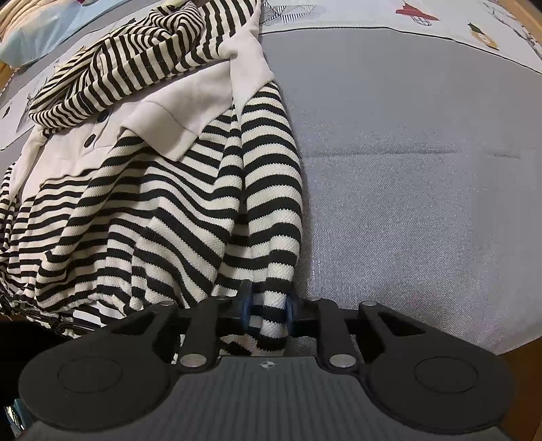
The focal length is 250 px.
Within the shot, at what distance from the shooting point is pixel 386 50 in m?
0.220

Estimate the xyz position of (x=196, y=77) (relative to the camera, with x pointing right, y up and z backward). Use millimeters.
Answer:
(-68, 141, -202)

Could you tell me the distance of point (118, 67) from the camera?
0.207 metres

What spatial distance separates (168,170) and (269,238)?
0.112 m

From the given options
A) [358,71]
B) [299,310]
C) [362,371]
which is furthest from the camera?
[358,71]

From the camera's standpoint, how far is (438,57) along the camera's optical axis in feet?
0.683

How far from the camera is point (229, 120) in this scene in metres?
0.213

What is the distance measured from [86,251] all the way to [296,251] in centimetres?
18.3

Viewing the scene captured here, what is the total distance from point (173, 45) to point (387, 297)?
0.321 meters

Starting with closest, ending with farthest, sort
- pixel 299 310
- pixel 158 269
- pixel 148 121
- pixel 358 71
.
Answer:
pixel 299 310 < pixel 158 269 < pixel 148 121 < pixel 358 71

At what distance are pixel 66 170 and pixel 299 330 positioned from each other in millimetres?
321

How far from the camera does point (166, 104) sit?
188 mm

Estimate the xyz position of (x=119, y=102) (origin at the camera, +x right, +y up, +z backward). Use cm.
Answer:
(-19.1, 16.2, -25.5)

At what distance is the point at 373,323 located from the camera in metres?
0.073

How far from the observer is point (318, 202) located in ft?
0.621

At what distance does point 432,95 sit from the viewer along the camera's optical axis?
197mm

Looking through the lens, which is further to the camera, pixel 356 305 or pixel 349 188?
pixel 349 188

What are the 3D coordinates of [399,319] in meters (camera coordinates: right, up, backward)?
(0.045, -0.031, -0.075)

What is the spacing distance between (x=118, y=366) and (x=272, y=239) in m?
0.114

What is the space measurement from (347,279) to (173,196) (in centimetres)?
14.0

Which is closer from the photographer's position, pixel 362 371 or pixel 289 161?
pixel 362 371

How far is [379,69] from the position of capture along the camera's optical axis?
0.702 feet

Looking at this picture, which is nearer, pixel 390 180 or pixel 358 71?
pixel 390 180
